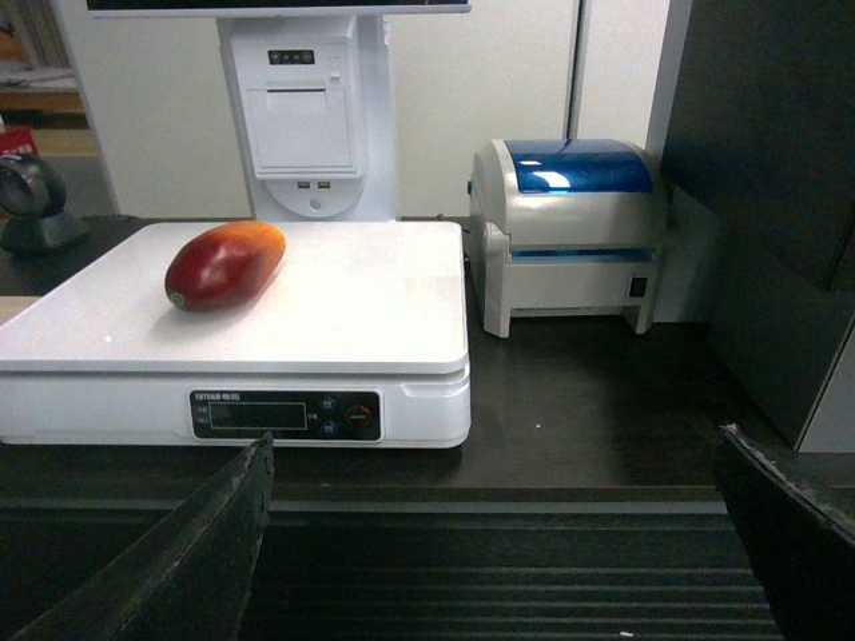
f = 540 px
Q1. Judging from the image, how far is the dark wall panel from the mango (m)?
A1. 0.367 m

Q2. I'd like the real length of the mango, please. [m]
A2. 0.095 m

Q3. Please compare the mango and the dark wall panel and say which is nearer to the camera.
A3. The dark wall panel

